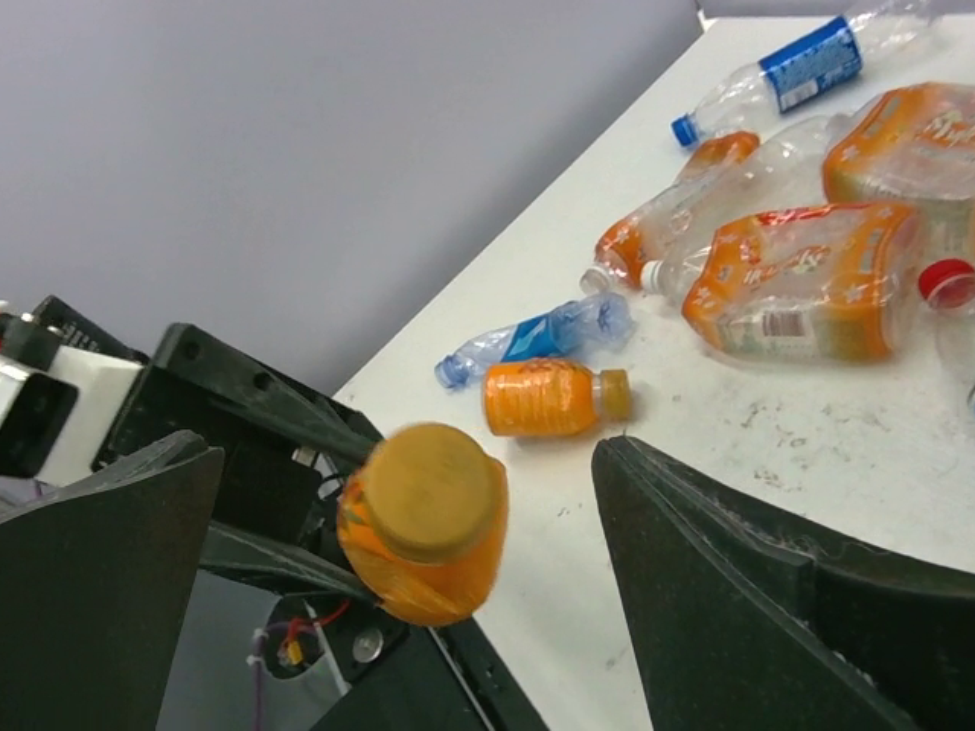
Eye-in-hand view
### would 100 mm of forward travel leave the gripper short of the orange bottle seen at (549, 399)
Reply YES or NO.
YES

### What is the fingertip distance to the red cap seen at (945, 270)? No need to be exact.
around 447 mm

### Which direction, left or right, aligns the end effector with the orange bottle seen at (549, 399)?
right

